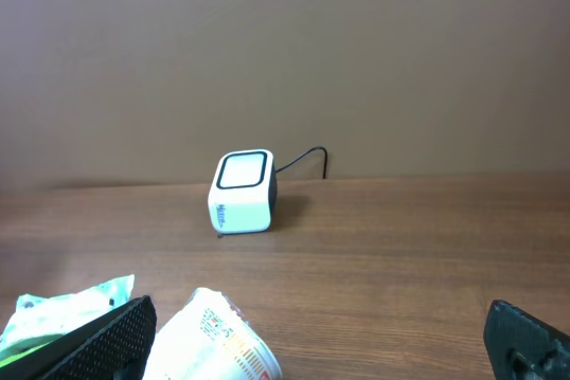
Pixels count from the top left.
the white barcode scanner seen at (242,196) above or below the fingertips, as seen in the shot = above
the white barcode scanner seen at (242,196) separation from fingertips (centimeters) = 40.5
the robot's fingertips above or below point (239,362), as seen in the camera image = above
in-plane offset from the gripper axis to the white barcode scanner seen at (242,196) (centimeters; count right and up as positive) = (-11.2, -13.9)
